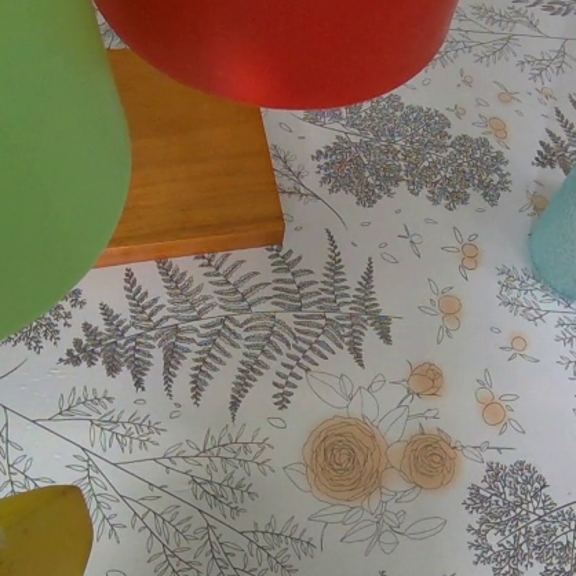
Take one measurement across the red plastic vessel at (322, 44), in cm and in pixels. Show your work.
Actual span ≈ 6.6 cm
Opposite edges: (127, 44), (441, 44)
Span in pixels = 441 - 127 = 314 px
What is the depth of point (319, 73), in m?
0.102
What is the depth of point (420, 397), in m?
0.270
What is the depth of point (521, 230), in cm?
31.6
